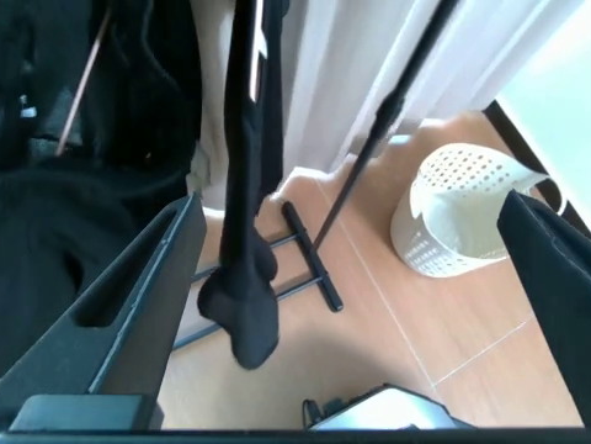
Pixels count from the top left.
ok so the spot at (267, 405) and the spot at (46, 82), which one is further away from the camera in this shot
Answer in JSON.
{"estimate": "spot at (267, 405)"}

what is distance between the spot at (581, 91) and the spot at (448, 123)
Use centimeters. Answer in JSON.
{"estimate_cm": 49.0}

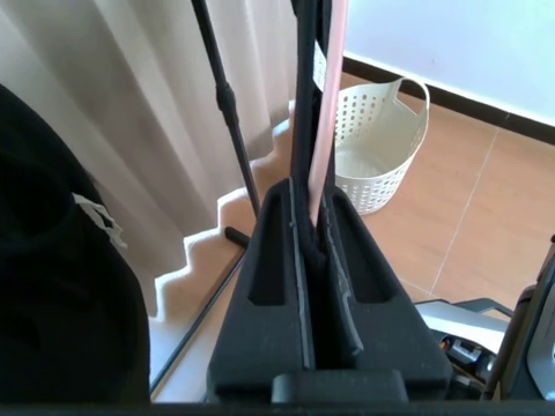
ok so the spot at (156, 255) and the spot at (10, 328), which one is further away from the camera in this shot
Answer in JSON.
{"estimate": "spot at (156, 255)"}

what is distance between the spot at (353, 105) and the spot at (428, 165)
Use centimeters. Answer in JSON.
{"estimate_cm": 40.9}

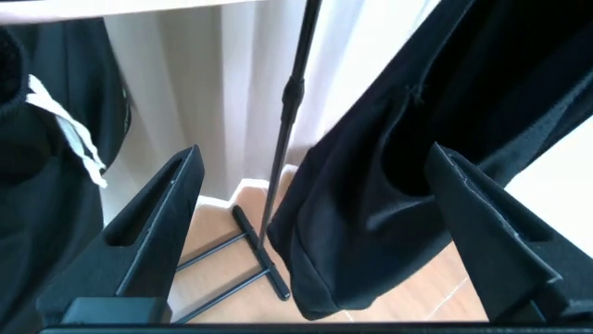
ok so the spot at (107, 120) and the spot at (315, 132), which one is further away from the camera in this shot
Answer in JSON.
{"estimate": "spot at (315, 132)"}

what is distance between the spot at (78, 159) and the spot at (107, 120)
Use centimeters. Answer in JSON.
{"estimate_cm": 8.0}

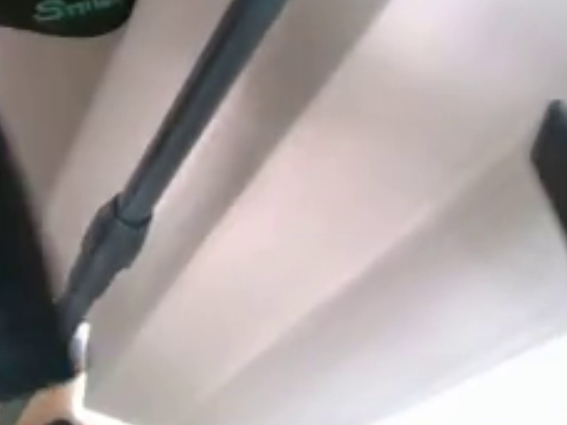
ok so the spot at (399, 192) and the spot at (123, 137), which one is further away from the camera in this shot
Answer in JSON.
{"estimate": "spot at (123, 137)"}

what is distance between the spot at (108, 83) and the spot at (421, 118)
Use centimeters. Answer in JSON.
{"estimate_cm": 37.6}

